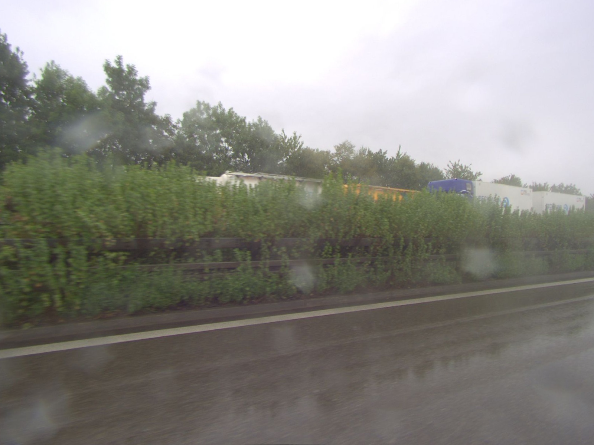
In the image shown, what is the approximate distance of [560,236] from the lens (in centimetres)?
1279

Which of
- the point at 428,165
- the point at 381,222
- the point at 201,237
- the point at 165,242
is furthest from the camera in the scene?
the point at 428,165

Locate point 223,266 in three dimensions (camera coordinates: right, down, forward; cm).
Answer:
(-134, 77, 659)

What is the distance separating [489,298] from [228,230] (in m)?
7.52

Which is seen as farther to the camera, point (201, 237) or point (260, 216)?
point (260, 216)

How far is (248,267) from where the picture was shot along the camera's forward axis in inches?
265

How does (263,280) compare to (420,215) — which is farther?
(420,215)

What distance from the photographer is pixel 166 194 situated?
230 inches

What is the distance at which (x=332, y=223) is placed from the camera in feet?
25.4

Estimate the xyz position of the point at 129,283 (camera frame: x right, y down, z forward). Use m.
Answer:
(-2.60, 0.90, 5.60)

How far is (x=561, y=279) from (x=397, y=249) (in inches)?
224

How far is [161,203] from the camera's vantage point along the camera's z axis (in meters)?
5.95

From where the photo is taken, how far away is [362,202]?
836cm

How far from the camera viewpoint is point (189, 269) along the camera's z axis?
6.19 metres

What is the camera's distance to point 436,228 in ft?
31.4

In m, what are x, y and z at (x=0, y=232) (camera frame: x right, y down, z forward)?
(-4.05, 0.13, 4.91)

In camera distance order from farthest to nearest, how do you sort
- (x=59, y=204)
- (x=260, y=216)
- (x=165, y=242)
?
(x=260, y=216), (x=165, y=242), (x=59, y=204)

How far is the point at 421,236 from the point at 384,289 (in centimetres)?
201

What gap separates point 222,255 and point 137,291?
186 centimetres

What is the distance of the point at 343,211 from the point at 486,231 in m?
6.12

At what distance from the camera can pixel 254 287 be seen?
263 inches

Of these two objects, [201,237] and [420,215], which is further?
[420,215]

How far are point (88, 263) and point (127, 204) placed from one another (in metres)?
1.06
